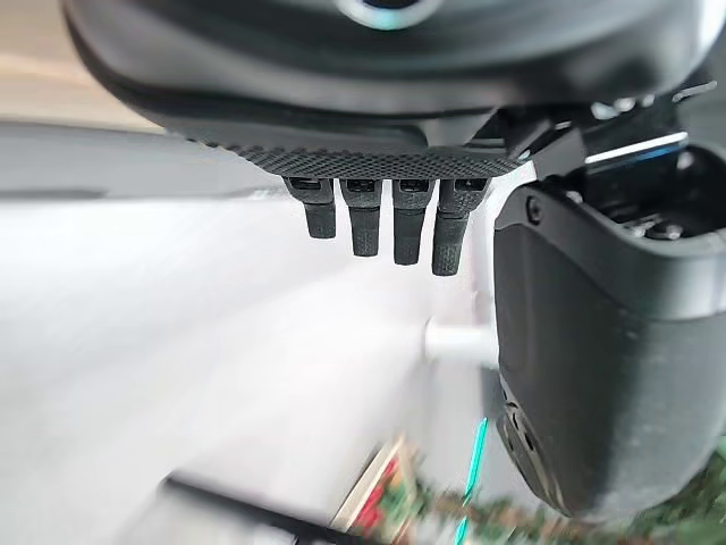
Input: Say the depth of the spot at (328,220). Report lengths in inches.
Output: Around 6.3 inches
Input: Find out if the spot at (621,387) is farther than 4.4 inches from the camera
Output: No
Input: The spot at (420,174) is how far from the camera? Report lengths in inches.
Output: Around 3.4 inches
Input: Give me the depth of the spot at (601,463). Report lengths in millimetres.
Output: Around 66 millimetres
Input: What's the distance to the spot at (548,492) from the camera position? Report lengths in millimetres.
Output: Around 87 millimetres
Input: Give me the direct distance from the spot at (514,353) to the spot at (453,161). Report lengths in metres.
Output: Around 0.046 metres
